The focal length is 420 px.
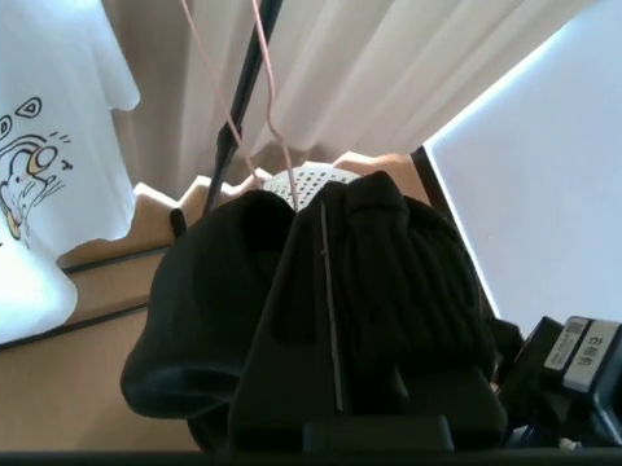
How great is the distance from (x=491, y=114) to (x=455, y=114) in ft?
0.487

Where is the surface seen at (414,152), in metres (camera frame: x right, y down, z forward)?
(0.443, -0.348, 1.826)

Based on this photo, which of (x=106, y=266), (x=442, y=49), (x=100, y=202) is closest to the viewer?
(x=100, y=202)

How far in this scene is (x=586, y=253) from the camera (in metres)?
1.252

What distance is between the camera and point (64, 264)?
47.76 inches

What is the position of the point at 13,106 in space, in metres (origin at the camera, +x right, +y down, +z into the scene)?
(-0.345, -0.147, 0.487)

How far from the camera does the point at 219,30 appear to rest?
0.822 m

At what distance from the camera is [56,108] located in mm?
553

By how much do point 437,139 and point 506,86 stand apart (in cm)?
35.8

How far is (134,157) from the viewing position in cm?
113.4

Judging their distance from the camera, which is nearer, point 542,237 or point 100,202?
point 100,202

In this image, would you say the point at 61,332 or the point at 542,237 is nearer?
the point at 61,332

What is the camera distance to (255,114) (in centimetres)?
111.0

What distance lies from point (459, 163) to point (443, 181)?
0.115m

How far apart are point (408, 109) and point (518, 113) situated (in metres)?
0.344

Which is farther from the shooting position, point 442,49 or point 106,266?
point 106,266

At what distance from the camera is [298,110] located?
1.153 m

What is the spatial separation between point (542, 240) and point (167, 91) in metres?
1.199

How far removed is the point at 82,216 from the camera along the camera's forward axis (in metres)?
0.837

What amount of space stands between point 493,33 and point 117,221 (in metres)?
1.025

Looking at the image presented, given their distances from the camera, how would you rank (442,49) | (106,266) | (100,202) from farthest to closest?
(106,266), (442,49), (100,202)

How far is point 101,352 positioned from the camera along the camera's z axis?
1190 millimetres

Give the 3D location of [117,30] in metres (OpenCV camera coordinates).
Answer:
(-0.340, -0.357, 0.740)
